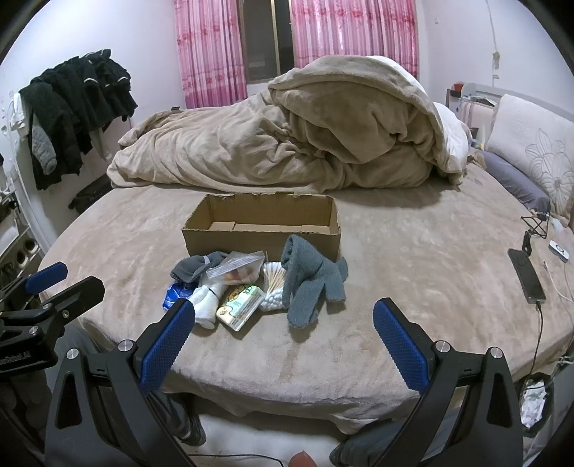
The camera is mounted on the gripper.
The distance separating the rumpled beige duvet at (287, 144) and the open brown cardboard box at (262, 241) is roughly 32 centimeters.
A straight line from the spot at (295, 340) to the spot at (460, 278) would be 31 centimeters long.
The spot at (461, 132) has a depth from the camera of 62 centimeters.
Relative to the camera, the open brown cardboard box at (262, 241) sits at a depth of 33 centimeters.
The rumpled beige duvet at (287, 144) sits 53 centimeters from the camera.
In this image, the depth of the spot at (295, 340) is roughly 26 centimeters.
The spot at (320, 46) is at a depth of 190 centimeters.
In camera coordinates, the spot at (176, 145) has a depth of 61 centimeters.
